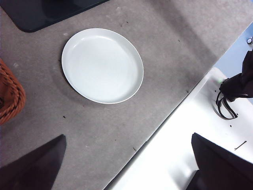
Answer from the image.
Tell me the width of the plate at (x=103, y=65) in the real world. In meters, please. 0.189 m
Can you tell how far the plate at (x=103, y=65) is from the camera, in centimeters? 41.6 cm
